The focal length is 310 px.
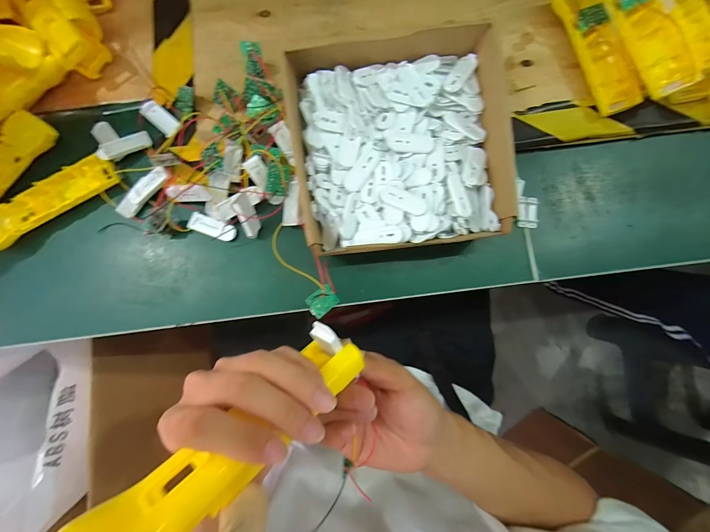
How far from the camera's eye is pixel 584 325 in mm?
1054

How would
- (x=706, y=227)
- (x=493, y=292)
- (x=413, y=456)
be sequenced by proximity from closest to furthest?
(x=413, y=456)
(x=706, y=227)
(x=493, y=292)

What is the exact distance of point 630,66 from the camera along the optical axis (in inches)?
13.46

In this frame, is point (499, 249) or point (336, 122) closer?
point (336, 122)

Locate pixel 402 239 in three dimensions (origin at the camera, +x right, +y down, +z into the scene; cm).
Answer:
(4.7, -2.7, 30.7)

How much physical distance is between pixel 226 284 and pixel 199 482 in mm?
252

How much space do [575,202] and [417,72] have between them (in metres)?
0.237

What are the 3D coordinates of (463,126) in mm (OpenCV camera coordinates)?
(116, -150, 329)

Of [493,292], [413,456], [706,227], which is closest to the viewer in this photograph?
[413,456]

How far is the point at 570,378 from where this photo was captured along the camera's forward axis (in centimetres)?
107.9

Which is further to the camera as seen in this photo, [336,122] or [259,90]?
[259,90]

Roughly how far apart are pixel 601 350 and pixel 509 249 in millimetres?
972

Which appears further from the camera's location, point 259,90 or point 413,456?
point 259,90

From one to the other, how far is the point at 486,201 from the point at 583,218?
0.429ft

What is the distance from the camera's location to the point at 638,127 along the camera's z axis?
35.8 cm

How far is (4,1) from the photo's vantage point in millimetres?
358

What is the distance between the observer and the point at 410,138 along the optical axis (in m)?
0.326

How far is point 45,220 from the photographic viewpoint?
36.5 centimetres

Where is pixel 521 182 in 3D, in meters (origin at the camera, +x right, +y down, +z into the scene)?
(0.196, -0.099, 0.362)

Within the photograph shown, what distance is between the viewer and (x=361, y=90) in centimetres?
31.8

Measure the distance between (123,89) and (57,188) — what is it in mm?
148

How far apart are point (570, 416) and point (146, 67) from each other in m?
1.454

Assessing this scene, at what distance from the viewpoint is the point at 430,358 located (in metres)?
0.513
